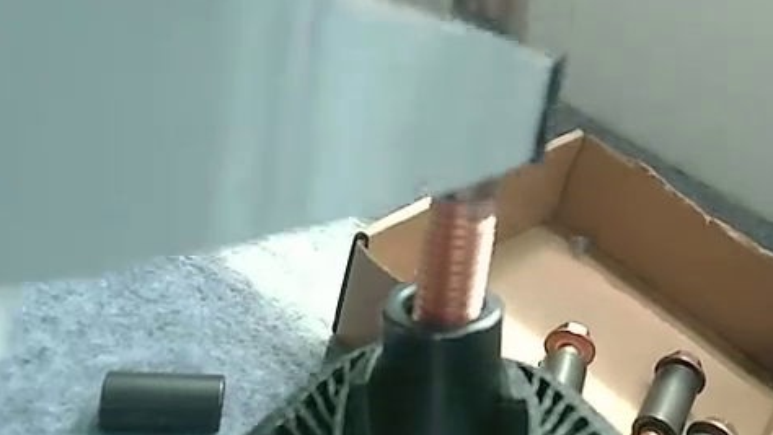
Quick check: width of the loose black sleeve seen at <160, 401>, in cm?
1.8 cm

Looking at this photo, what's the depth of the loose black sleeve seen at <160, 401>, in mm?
224 mm

